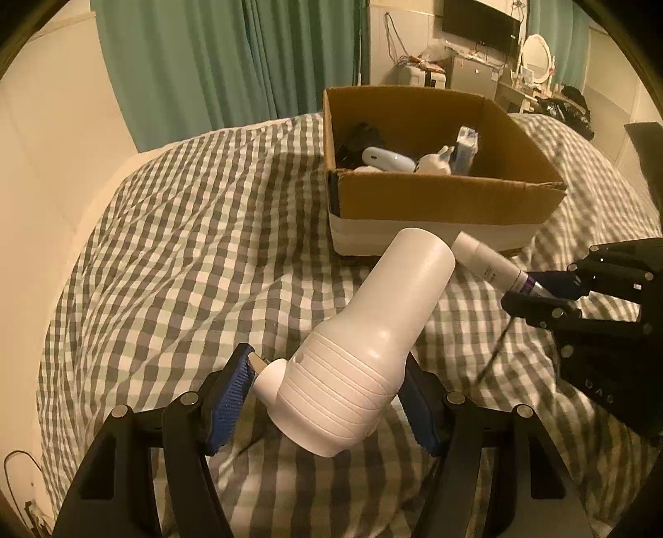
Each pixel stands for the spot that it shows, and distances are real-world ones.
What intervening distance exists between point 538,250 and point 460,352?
154 mm

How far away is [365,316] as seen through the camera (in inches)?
3.80

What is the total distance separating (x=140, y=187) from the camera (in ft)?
1.024

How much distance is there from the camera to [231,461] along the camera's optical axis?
0.100 m

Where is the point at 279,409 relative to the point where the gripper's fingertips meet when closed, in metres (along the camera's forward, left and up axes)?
(-0.044, 0.017, -0.014)

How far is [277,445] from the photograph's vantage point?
10.9cm

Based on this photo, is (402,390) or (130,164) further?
(130,164)

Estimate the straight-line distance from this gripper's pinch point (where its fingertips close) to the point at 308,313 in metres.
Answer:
0.068

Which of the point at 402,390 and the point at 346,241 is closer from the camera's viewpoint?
the point at 402,390

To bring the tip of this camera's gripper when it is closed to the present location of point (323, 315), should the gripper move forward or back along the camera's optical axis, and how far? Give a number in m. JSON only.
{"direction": "forward", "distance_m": 0.068}

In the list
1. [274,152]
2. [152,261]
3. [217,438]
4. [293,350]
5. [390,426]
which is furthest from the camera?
[274,152]

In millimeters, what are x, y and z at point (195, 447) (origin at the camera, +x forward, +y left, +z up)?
(53, 35, -46)

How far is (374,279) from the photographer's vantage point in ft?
0.354

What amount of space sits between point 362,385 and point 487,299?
0.607 feet

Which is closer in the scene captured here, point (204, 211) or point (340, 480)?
point (340, 480)

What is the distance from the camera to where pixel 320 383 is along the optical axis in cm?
8.5

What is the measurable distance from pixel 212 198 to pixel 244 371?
24.7cm

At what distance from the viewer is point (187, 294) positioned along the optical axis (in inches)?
7.24

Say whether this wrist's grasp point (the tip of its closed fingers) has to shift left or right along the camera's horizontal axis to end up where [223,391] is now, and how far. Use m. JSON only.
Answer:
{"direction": "left", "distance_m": 0.035}

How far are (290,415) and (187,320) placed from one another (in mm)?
126

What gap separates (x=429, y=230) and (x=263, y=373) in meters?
0.164

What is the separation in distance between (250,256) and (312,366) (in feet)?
0.526

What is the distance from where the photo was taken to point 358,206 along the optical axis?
0.570 ft

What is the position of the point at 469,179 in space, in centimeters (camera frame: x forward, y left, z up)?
(14.5, -10.1, 7.0)

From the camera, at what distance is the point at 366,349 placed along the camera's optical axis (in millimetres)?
88

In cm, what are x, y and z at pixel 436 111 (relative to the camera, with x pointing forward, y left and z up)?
(25.1, -14.5, 21.9)

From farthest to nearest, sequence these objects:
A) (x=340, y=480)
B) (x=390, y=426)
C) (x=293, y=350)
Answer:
1. (x=293, y=350)
2. (x=390, y=426)
3. (x=340, y=480)
